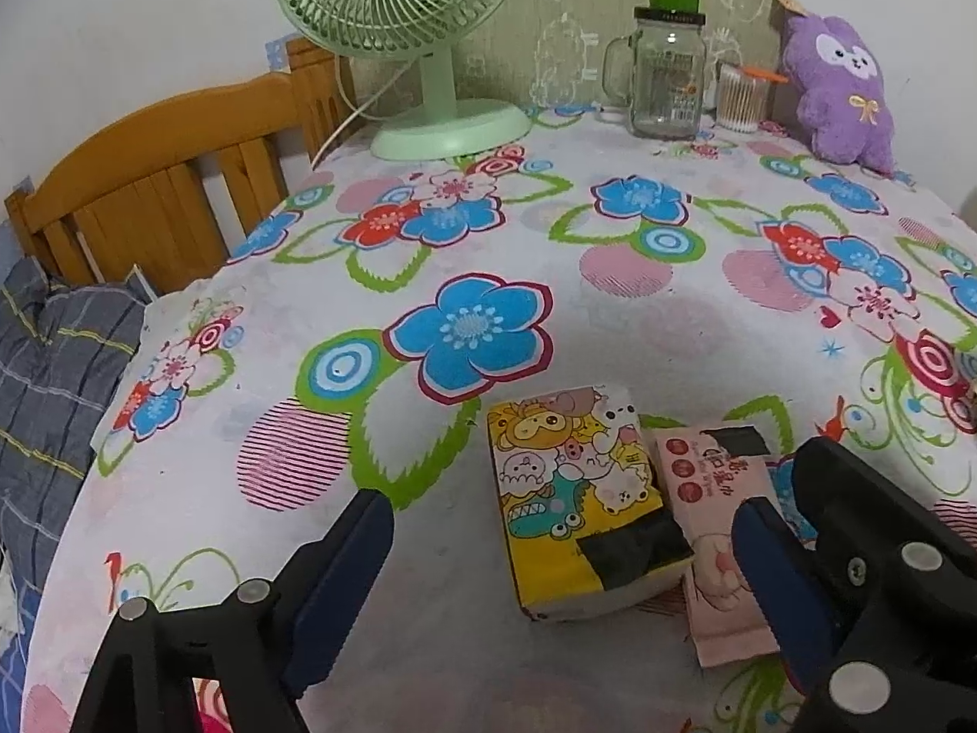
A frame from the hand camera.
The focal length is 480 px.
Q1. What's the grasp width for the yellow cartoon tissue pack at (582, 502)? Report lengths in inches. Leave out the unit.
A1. 1.9

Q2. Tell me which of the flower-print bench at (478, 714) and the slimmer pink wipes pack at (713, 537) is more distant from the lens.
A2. slimmer pink wipes pack

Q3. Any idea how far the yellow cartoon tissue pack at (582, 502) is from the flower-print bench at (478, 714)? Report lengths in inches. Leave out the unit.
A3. 2.9

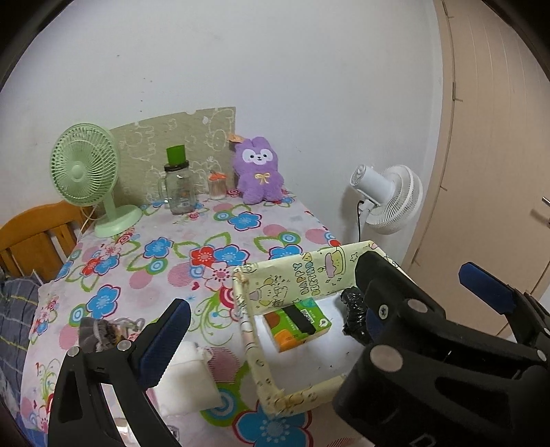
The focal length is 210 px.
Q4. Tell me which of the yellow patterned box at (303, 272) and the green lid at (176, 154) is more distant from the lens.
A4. green lid

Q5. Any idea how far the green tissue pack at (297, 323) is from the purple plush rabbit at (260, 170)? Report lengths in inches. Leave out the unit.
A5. 17.8

